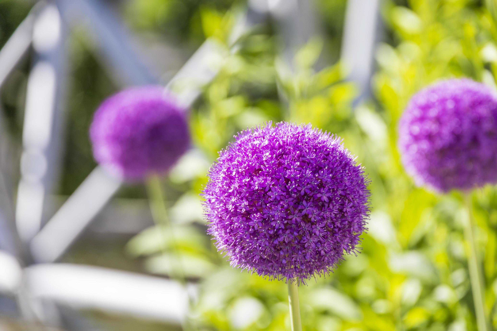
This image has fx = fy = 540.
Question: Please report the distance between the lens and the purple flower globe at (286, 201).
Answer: about 36.7 cm

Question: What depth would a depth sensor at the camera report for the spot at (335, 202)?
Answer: about 37.6 cm

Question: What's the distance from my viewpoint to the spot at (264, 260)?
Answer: about 38.2 cm

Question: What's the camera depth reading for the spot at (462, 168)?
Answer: about 47.6 cm

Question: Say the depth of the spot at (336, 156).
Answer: about 38.6 cm

